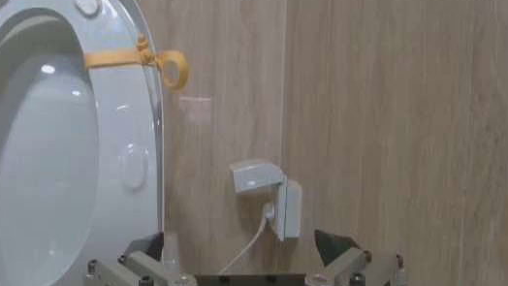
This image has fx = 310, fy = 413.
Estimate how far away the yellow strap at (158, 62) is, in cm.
44.7
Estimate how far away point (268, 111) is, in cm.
82.3
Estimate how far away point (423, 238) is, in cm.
39.7
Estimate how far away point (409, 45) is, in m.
0.43
